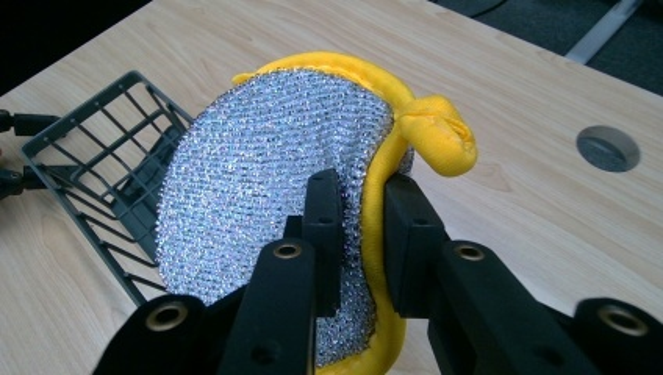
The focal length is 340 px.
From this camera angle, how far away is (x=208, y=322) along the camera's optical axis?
2.38 inches

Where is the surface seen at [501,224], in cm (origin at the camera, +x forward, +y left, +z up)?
(27.3, -13.7, -3.0)

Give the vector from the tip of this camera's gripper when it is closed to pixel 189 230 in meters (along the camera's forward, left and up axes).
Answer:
(0.005, 0.058, -0.009)

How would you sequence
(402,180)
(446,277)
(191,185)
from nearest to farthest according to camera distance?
(446,277)
(402,180)
(191,185)

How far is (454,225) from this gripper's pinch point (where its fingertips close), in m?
0.189

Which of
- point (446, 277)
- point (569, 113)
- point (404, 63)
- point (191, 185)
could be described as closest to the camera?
point (446, 277)

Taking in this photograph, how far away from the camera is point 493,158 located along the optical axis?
0.988ft

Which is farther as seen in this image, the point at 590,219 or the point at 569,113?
the point at 569,113

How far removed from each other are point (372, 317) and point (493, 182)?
240 millimetres

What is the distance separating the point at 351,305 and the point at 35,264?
1.105 feet

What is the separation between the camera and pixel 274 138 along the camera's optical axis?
0.339ft

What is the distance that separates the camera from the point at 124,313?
26.9 centimetres

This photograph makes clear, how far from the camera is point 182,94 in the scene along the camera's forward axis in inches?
14.73

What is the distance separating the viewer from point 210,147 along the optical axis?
0.114 m

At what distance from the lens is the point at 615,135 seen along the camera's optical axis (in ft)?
0.997

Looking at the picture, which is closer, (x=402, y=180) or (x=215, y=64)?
(x=402, y=180)

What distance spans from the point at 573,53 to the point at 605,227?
119.9cm

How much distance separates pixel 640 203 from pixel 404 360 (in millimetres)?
226

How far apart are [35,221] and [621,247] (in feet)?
1.648

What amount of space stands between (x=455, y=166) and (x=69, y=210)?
21.4 centimetres

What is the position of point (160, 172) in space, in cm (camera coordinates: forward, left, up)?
(28.7, 14.5, 1.2)

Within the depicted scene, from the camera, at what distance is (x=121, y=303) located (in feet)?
0.892

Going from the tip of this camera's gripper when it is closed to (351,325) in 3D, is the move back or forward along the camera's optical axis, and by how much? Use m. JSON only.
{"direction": "back", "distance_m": 0.021}

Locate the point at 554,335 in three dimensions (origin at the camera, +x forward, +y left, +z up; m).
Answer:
(0.049, -0.032, -0.021)

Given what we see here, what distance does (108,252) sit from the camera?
0.186 metres

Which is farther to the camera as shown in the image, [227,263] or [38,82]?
[38,82]

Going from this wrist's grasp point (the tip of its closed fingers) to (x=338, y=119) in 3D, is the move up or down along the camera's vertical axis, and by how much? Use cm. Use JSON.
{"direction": "up", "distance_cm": 2.6}
